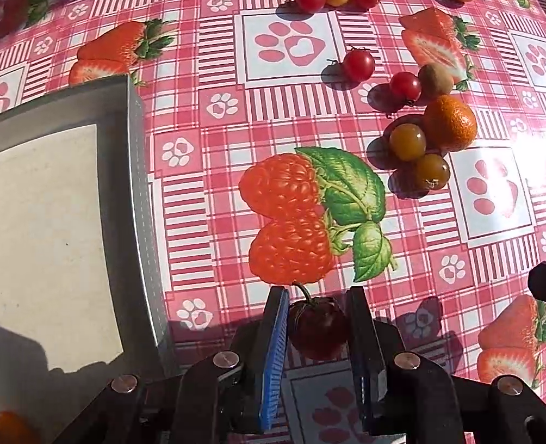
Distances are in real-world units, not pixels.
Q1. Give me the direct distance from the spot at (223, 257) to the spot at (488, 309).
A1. Approximately 175 millimeters.

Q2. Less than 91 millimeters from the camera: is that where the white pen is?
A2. This image doesn't seem to have a white pen in it.

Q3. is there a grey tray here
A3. Yes

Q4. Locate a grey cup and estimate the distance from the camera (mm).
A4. This image doesn't seem to have a grey cup in it.

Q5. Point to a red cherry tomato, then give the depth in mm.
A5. (319, 330), 110 millimeters

